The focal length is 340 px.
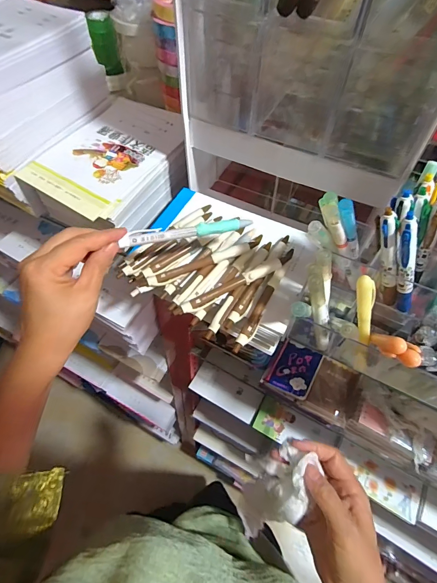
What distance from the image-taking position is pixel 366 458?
620mm

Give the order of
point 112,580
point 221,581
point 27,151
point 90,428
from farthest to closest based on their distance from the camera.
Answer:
point 90,428 → point 27,151 → point 221,581 → point 112,580

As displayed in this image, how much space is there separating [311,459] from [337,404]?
164 millimetres

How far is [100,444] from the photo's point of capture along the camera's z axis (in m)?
1.302

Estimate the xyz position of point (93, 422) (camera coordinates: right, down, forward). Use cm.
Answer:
(-48.5, 50.2, 131.2)

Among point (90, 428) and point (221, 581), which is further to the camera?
point (90, 428)

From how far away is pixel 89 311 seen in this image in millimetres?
297

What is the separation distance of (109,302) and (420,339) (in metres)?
0.392

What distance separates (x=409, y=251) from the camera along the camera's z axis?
0.904 ft

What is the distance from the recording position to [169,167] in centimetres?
46.5

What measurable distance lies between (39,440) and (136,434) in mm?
342

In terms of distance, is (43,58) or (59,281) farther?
(43,58)

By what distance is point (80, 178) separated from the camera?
42.4 centimetres

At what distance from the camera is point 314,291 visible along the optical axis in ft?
1.008

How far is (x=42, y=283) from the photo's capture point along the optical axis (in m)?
0.267

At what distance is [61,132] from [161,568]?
51.5 cm

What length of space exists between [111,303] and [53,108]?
0.277 metres

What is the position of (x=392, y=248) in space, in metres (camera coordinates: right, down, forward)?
(0.146, -0.037, 0.283)

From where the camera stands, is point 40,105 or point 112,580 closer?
point 112,580

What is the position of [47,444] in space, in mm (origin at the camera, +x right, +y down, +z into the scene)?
(-627, 557, 1247)

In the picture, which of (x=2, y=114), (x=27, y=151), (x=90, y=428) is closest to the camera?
(x=2, y=114)

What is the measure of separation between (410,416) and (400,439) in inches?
1.49

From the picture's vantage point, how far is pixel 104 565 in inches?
10.72
